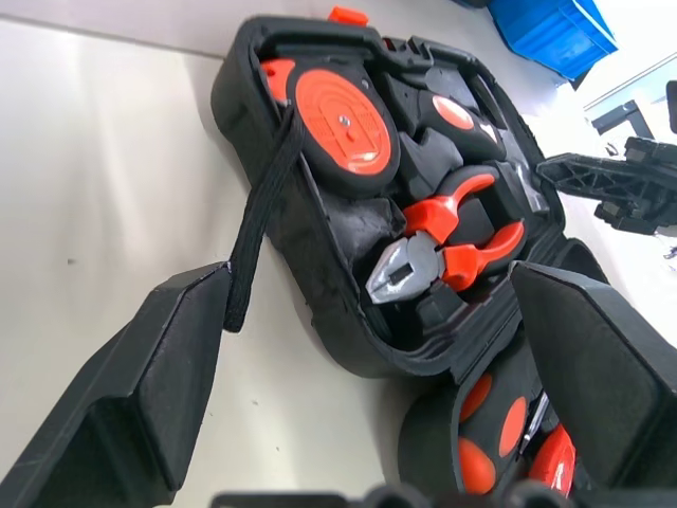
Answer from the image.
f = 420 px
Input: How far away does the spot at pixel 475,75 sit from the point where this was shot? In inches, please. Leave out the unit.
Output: 11.6
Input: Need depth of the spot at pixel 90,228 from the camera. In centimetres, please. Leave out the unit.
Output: 11.1
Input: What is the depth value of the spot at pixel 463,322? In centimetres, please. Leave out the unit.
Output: 15.8
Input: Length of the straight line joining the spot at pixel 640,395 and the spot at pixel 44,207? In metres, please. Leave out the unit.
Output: 0.133
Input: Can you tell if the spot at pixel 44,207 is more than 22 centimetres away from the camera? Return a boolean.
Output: false
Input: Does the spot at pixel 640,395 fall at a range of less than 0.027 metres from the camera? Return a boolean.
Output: false
